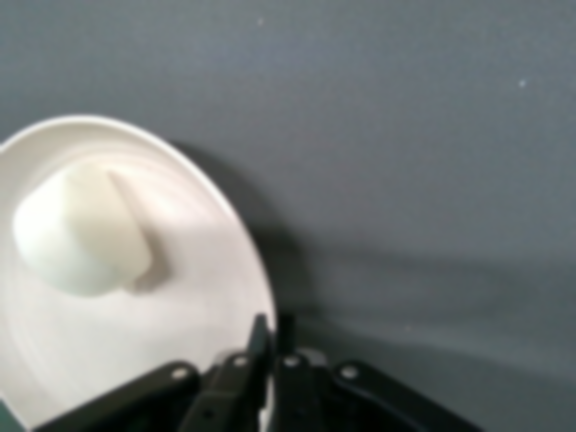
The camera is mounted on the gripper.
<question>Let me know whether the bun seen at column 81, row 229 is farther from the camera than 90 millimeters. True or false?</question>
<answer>True.</answer>
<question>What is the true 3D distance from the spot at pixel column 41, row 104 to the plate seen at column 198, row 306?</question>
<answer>Straight line: 145 millimeters.</answer>
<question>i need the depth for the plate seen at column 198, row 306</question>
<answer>Somewhere near 178 millimeters.</answer>
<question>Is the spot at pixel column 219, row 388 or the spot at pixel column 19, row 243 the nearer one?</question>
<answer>It looks like the spot at pixel column 219, row 388 is nearer.</answer>
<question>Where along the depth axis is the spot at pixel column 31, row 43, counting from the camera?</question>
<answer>Estimated at 190 millimeters.</answer>
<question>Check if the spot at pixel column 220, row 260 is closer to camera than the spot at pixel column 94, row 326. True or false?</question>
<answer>True.</answer>
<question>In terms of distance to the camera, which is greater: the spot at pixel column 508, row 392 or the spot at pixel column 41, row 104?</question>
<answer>That would be the spot at pixel column 41, row 104.</answer>
